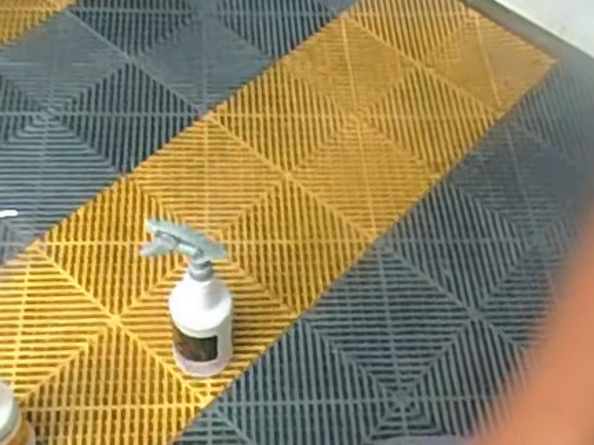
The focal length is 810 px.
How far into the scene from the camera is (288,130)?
4.720ft

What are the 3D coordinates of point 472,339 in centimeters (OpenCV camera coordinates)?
(26.6, 17.8, 123.7)

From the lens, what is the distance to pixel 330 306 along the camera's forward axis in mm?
1246

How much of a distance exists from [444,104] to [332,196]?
0.989ft

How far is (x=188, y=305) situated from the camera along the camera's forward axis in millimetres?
1049

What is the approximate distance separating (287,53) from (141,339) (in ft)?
2.128

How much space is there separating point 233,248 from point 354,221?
0.210 m

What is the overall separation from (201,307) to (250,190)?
0.358 m

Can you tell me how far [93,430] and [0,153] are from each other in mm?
541

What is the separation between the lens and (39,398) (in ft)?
3.691

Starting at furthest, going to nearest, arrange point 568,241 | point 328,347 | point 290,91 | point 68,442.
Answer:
point 290,91
point 568,241
point 328,347
point 68,442

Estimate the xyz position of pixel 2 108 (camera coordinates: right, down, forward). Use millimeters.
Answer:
(-532, -206, 1448)

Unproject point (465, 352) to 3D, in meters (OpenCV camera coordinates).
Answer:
(0.253, 0.195, 1.226)

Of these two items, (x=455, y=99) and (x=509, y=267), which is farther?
(x=455, y=99)

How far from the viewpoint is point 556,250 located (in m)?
1.321

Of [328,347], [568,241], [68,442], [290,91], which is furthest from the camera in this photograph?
[290,91]

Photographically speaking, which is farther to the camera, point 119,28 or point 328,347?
point 119,28

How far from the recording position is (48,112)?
1450 mm

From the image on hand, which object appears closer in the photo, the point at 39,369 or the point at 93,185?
the point at 39,369

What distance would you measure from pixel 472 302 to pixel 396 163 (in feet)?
0.953

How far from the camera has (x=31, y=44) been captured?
1.550 metres

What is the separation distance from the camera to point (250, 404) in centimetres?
114.9

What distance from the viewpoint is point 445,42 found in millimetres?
1577
